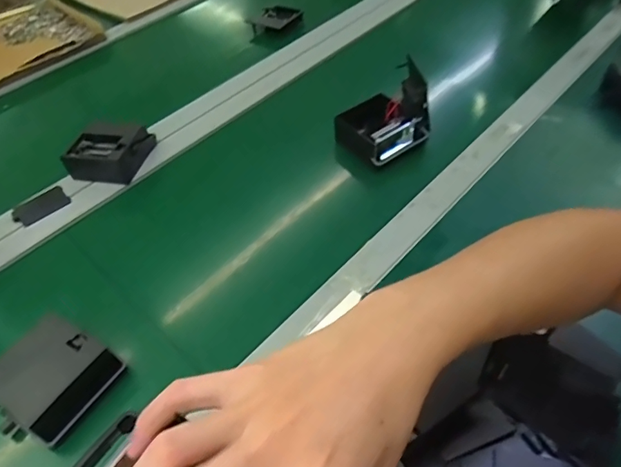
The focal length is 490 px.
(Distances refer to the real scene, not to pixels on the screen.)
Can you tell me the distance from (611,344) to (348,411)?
0.329 meters

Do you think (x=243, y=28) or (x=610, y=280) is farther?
(x=243, y=28)

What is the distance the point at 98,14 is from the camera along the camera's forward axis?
1025mm

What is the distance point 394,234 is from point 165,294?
66.3 cm

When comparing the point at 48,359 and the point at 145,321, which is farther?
the point at 145,321

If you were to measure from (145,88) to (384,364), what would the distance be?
972 mm

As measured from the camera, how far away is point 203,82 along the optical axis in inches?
40.36

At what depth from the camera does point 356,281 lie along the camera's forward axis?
0.497m

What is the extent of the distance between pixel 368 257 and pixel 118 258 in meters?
0.651

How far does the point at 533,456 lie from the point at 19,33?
1130 mm

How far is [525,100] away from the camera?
71.5cm

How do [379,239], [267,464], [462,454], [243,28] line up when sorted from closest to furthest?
[267,464], [462,454], [379,239], [243,28]

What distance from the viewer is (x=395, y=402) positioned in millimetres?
222

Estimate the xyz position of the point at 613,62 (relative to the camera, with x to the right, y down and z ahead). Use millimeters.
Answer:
(421, -238, 675)

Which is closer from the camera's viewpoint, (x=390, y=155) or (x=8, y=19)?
(x=390, y=155)

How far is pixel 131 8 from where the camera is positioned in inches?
60.24

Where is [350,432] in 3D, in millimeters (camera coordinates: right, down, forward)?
(17, 84, 205)

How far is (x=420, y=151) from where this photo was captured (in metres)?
0.657

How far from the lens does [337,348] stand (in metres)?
0.232

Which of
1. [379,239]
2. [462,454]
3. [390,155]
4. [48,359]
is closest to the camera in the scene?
[462,454]

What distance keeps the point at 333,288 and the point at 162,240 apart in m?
0.593

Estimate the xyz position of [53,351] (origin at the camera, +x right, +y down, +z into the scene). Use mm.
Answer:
(-229, 106, 434)

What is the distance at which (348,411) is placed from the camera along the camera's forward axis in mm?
210
